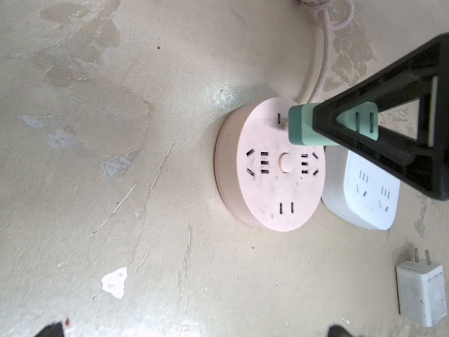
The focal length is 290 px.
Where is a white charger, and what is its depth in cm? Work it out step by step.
Position in the image: (422, 294)
Edges: (398, 289), (444, 285)
Span in pixels = sqrt((444 - 398)^2 + (289 - 285)^2) = 46 px
True span ≈ 5.4 cm
Distance from the camera = focal length * true span / span in pixels = 290 * 5.4 / 46 = 34.0 cm
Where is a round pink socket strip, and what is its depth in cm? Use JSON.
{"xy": [270, 185], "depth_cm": 22.2}
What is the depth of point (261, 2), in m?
0.273
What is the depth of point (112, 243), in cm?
18.8
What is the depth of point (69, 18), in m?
0.185
